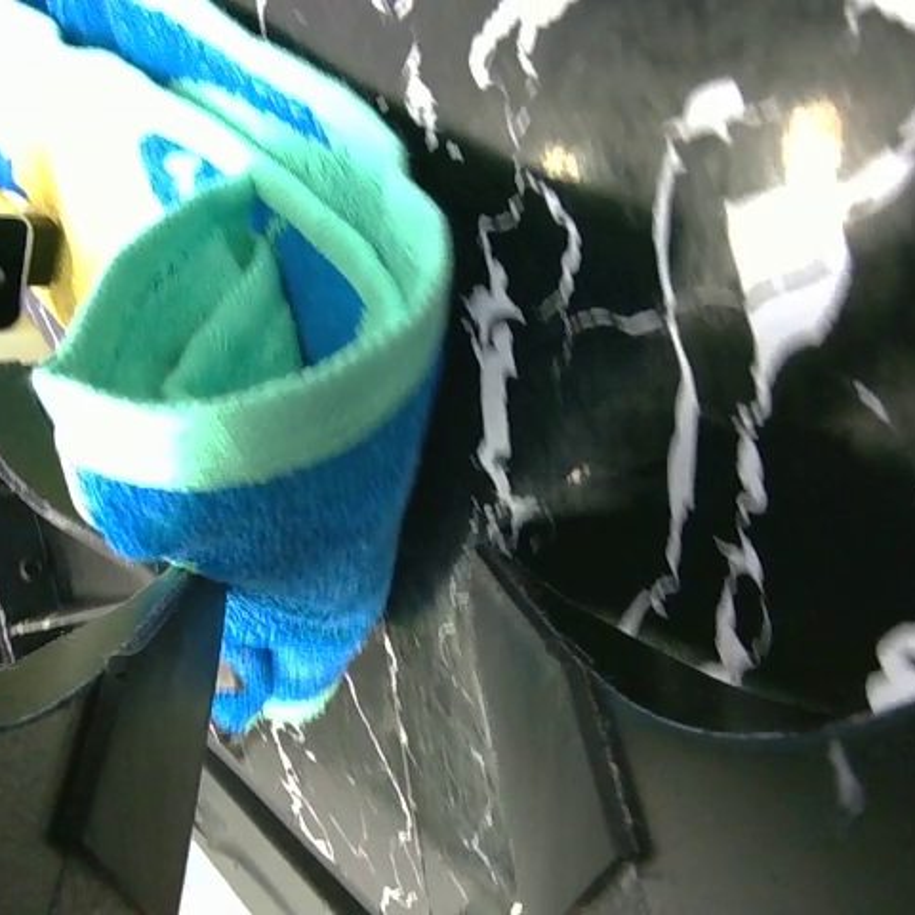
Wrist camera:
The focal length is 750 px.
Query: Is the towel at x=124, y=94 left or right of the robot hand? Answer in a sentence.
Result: Relative to my fingers, the towel at x=124, y=94 is on my left.
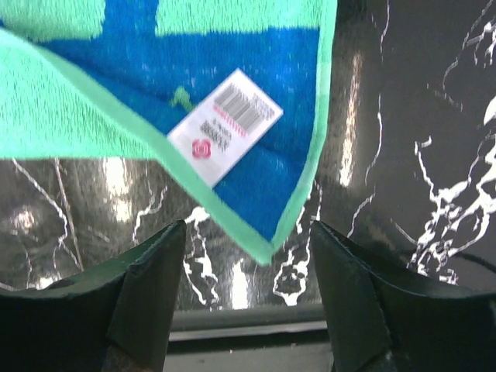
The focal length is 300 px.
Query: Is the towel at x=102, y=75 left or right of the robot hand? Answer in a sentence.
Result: Relative to my fingers, the towel at x=102, y=75 is on my left.
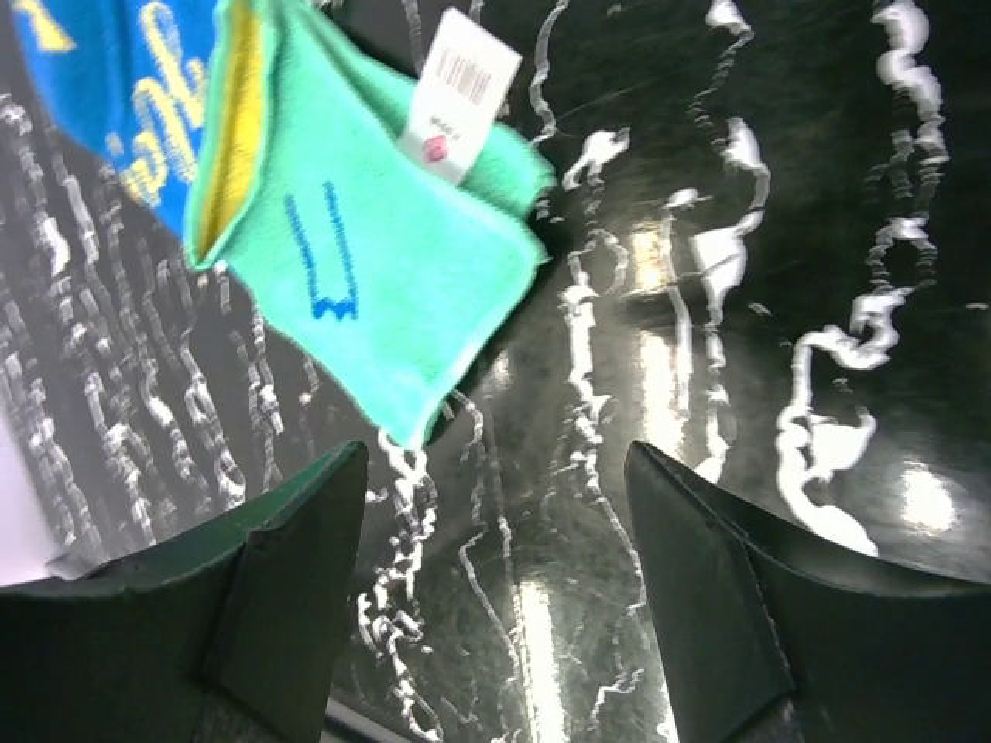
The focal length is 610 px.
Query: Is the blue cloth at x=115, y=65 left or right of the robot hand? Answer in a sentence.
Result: Relative to my fingers, the blue cloth at x=115, y=65 is on my left.
